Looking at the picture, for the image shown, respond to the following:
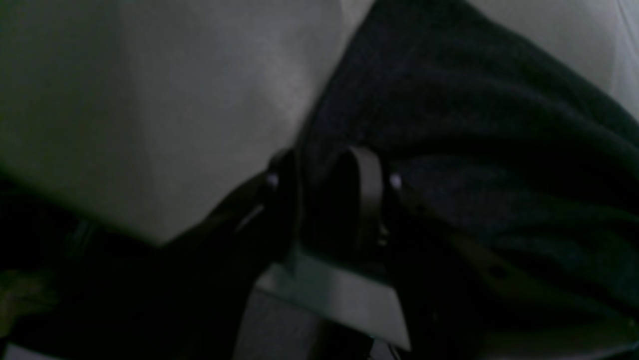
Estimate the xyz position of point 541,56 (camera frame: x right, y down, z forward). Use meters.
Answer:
(0.112, -0.065, 0.138)

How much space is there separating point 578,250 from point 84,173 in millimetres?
232

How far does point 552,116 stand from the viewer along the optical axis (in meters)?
0.129

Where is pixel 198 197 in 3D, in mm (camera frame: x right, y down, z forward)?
(-56, 7, 121)

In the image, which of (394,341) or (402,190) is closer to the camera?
(402,190)

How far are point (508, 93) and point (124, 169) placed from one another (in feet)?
0.591

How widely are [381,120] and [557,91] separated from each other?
0.096m

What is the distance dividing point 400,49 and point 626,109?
0.141 metres

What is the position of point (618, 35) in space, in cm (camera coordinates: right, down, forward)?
(16.9, -8.5, 15.2)

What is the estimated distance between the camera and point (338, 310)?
12.8 cm

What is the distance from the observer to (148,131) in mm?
118

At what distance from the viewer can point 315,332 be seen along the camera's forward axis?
2.774 ft

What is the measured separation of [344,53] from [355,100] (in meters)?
0.025

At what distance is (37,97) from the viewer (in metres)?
0.112

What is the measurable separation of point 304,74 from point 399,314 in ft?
0.407

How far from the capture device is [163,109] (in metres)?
0.119

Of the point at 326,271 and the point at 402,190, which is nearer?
the point at 402,190

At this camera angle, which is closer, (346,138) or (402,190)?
(402,190)

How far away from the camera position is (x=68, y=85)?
4.47 inches

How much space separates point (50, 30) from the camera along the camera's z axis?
0.369 ft

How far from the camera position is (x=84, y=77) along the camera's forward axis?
0.114 meters
